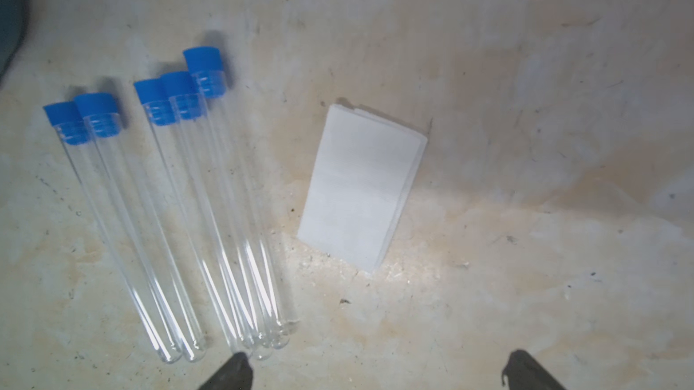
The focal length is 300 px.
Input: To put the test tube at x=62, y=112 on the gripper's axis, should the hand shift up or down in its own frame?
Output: up
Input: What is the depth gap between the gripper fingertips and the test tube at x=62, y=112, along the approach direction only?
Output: about 95 millimeters
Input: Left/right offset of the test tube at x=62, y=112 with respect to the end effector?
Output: 172 millimeters to the left
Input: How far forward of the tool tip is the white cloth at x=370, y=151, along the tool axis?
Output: about 80 millimeters
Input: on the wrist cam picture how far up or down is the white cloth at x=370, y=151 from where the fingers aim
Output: 35 millimeters up
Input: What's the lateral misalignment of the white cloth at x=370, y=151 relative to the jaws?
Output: 7 millimeters to the left
